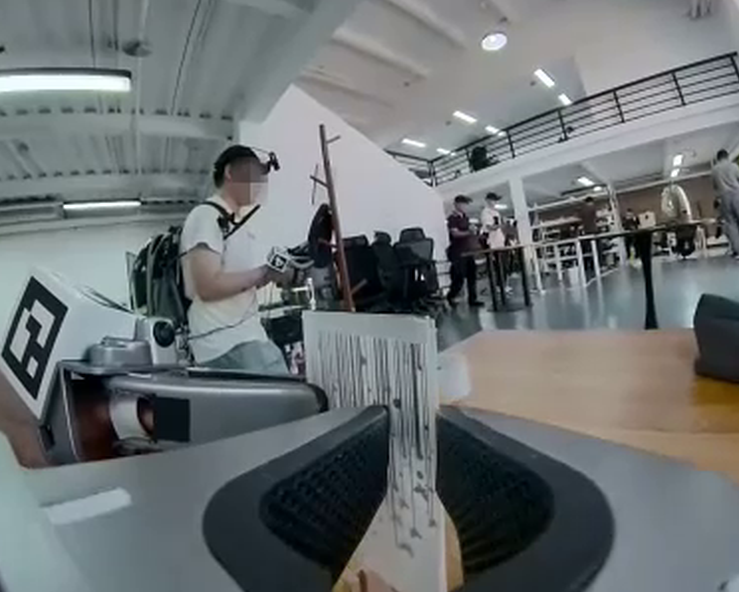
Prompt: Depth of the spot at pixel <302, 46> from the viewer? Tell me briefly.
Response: It's roughly 1.7 m from the lens.

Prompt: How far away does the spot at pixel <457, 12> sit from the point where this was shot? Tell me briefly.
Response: Looks like 3.5 m.

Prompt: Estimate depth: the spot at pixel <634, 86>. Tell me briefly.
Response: Approximately 3.2 m.

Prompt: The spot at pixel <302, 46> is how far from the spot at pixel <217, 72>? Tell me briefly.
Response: That's roughly 1.0 m.

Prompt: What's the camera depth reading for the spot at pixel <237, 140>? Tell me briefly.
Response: Its depth is about 2.7 m.

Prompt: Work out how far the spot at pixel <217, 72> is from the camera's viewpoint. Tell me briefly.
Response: Close to 2.1 m.

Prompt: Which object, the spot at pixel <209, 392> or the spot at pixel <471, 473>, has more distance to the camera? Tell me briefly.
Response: That's the spot at pixel <209, 392>.

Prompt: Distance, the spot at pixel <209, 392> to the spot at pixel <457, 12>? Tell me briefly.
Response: About 5.9 m, straight-line.

